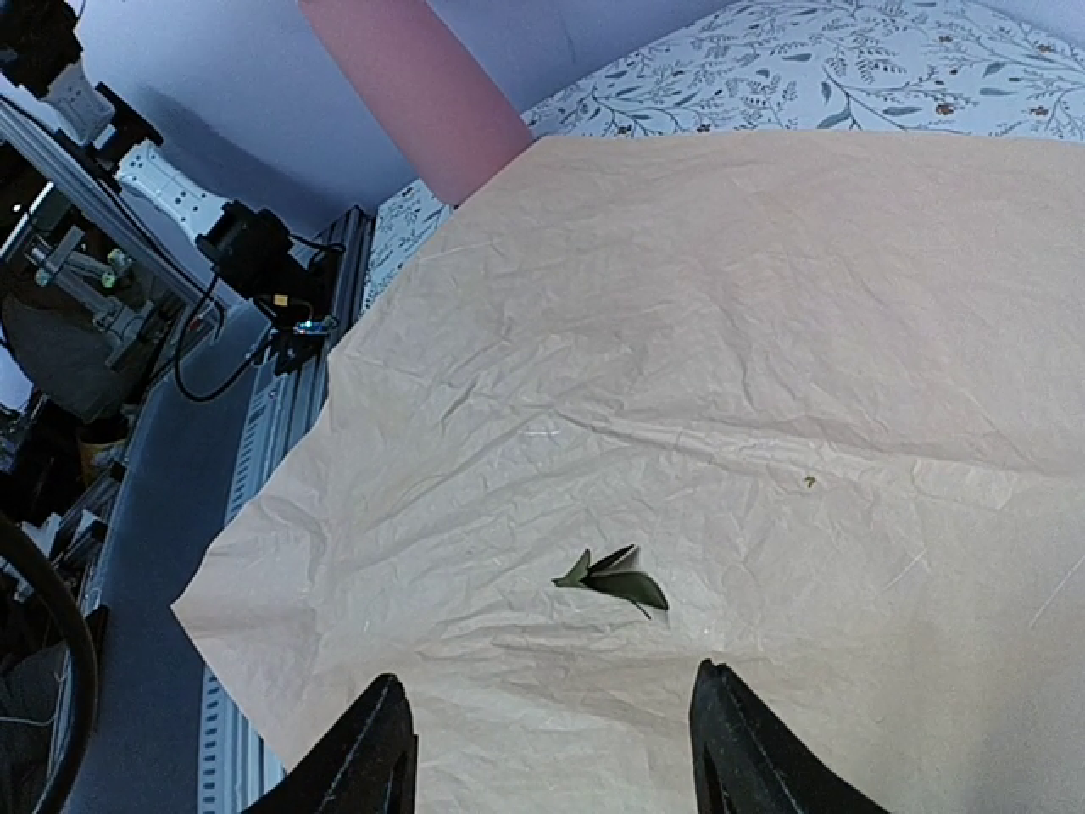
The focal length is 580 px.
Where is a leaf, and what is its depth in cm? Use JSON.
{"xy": [614, 582], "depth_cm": 25.2}
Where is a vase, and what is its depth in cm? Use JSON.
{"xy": [433, 87], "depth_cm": 46.1}
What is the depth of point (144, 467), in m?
0.698
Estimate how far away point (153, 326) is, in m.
1.195
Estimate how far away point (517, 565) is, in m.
0.287
